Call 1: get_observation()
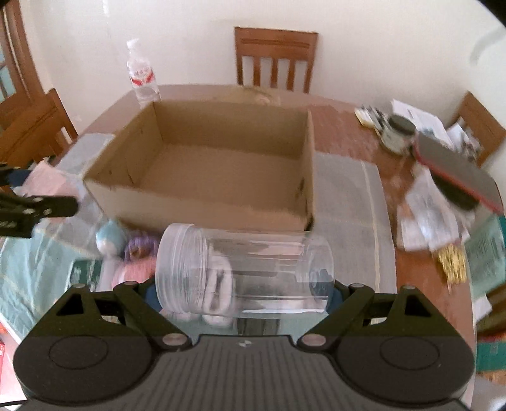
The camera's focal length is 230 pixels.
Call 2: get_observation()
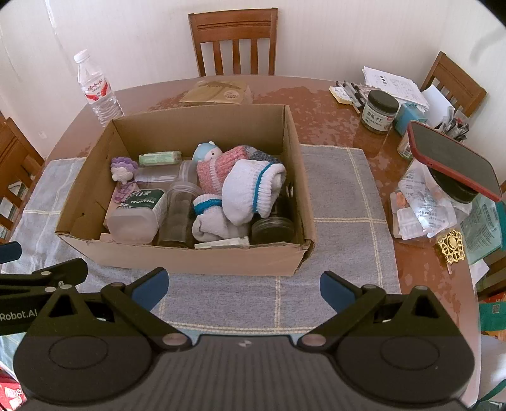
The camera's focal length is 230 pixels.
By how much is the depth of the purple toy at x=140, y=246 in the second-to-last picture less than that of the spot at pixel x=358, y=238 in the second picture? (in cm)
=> 4.4 cm
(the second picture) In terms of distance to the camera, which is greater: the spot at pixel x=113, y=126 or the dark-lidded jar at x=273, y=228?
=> the spot at pixel x=113, y=126
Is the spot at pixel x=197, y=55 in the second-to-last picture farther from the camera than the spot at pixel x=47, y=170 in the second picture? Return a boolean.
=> true
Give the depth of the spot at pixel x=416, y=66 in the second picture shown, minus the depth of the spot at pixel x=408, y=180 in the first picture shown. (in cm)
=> 41.7 cm
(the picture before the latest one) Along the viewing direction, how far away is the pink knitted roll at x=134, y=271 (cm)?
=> approx. 22.0 cm
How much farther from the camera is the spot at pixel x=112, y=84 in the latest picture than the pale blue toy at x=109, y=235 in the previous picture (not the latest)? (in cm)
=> 74.1 cm
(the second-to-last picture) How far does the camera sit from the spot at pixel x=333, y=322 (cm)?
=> approx. 6.4 cm
